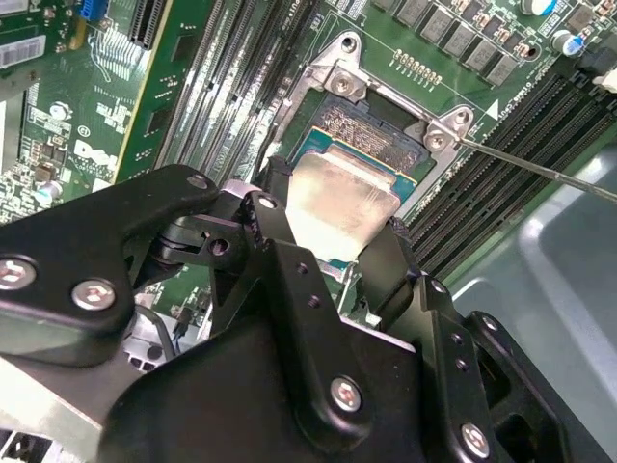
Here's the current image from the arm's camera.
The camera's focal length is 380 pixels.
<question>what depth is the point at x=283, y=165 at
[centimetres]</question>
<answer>around 13.7 cm</answer>
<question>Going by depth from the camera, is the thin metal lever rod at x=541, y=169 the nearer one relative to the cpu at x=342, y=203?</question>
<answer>yep</answer>
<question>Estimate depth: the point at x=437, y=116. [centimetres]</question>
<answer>around 15.9 cm</answer>
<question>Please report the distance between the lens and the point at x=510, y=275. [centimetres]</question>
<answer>around 18.4 cm</answer>
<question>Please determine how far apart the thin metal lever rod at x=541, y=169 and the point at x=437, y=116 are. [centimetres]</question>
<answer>around 5.2 cm</answer>
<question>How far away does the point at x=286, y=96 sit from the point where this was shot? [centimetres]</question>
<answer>around 15.5 cm</answer>
